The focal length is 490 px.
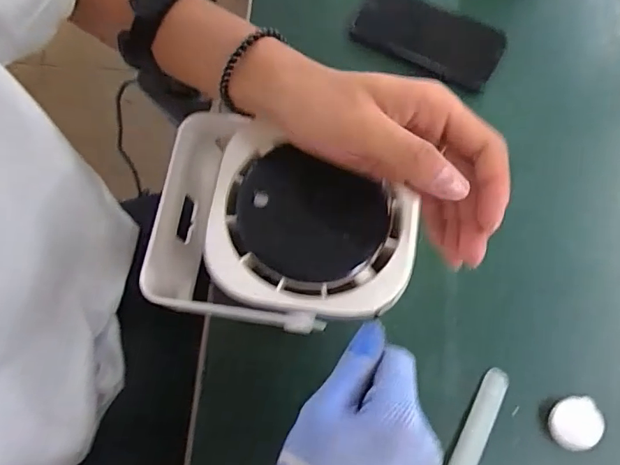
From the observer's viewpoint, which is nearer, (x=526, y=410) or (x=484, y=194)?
(x=484, y=194)

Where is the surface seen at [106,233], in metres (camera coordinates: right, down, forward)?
(-0.189, 0.001, 0.452)

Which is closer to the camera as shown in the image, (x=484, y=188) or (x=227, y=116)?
(x=484, y=188)

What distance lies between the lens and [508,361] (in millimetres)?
414

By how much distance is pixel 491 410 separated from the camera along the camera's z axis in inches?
15.57

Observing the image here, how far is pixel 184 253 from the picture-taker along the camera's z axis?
0.408 metres

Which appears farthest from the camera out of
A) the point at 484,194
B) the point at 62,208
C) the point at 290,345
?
the point at 290,345

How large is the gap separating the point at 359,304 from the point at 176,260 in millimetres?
167

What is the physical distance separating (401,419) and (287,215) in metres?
0.192

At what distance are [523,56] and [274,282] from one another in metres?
0.413

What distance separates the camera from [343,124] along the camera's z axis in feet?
0.851

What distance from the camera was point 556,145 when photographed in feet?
1.605

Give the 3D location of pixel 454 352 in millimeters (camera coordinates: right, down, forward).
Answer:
(124, 103, 417)

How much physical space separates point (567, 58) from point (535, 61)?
0.104 ft

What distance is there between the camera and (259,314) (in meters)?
0.341

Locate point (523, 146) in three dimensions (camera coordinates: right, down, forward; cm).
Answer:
(21.1, -8.5, 48.2)

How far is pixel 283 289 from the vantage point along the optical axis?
12.70 inches

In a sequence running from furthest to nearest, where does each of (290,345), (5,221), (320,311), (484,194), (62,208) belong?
(290,345), (62,208), (5,221), (320,311), (484,194)

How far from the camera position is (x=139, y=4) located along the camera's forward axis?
342mm

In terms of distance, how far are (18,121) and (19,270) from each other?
11.2 cm

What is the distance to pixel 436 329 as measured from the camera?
42.8 centimetres

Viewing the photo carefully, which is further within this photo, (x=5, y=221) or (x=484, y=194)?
(x=5, y=221)

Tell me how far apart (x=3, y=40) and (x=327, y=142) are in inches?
9.96
